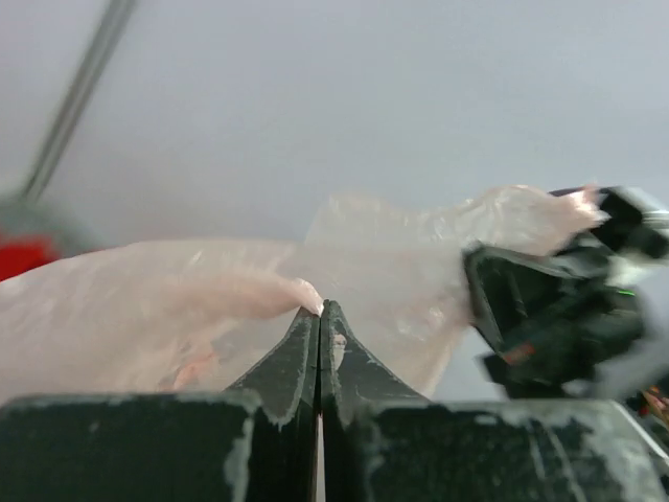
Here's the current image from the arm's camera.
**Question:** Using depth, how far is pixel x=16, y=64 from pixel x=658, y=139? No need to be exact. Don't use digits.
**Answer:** Ninety-three centimetres

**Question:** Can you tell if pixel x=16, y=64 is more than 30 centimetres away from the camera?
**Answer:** Yes

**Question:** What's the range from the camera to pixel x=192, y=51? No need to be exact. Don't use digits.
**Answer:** Seventy-four centimetres

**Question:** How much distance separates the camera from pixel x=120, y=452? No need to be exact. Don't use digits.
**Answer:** Three centimetres

